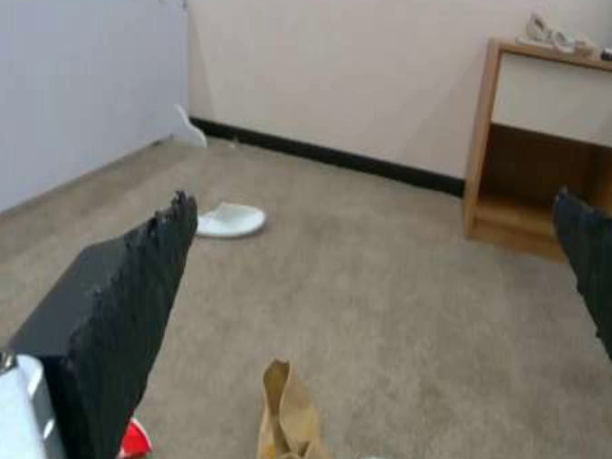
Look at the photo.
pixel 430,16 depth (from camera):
146 centimeters
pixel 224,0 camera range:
167 centimeters
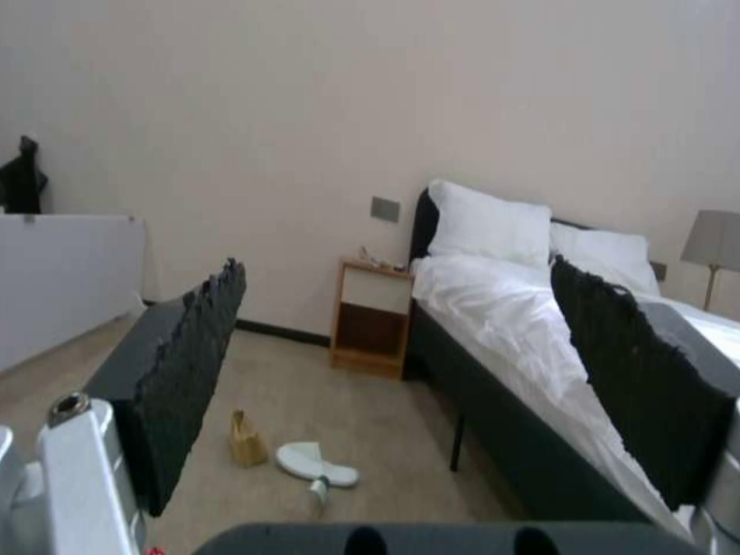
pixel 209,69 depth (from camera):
212 centimeters
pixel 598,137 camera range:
240 centimeters
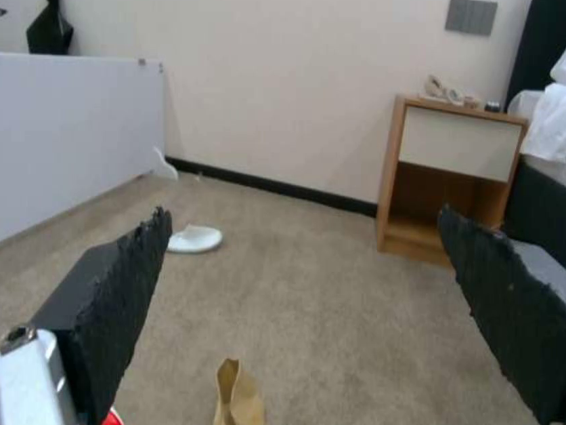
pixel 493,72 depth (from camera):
135 centimeters
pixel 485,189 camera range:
127 centimeters
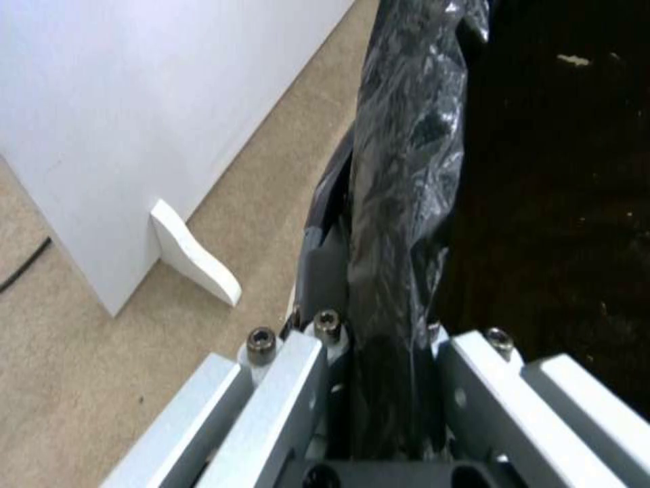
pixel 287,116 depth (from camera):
75 centimeters
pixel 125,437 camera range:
44 centimeters
